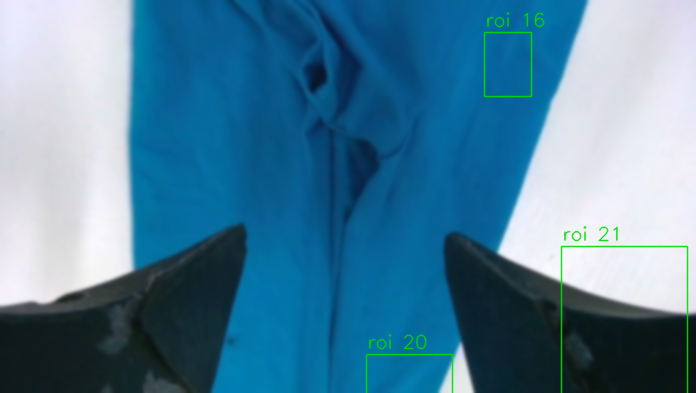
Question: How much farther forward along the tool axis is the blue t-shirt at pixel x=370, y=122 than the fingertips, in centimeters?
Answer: 7.4 cm

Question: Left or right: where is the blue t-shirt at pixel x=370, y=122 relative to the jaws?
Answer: right

